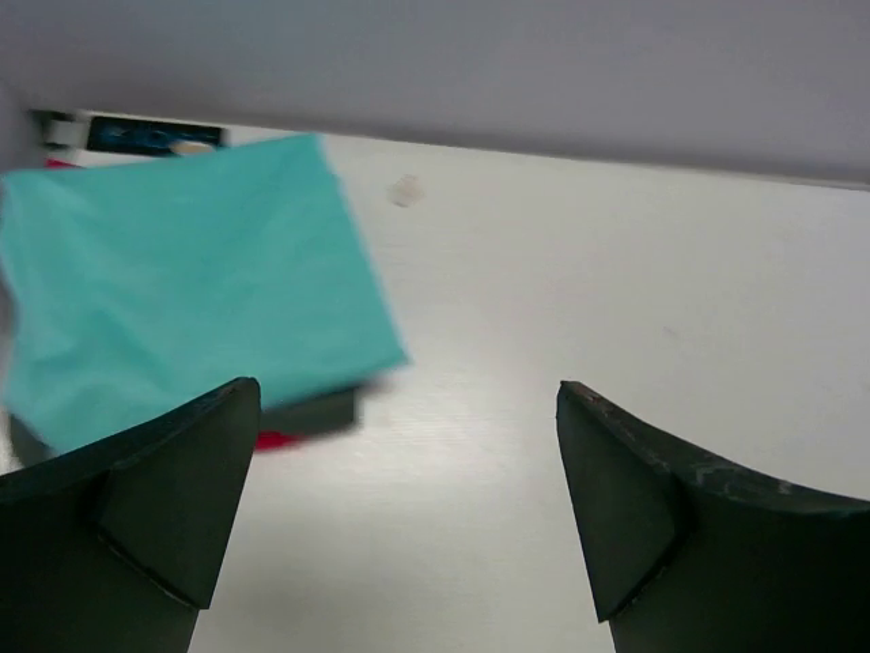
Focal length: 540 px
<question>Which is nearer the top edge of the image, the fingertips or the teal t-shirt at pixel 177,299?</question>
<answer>The teal t-shirt at pixel 177,299 is nearer the top of the image than the fingertips.</answer>
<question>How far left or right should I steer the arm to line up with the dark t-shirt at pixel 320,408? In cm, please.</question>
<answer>For the dark t-shirt at pixel 320,408: 6.2 cm left.</answer>
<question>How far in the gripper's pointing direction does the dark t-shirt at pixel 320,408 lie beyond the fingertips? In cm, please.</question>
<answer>Roughly 9.6 cm.</answer>
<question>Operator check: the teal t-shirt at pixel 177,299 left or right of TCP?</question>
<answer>Left, I think.</answer>
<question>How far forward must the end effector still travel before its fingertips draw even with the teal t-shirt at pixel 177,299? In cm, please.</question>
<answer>14.3 cm.</answer>
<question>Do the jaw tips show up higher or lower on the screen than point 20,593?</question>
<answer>The jaw tips are higher in the image.</answer>
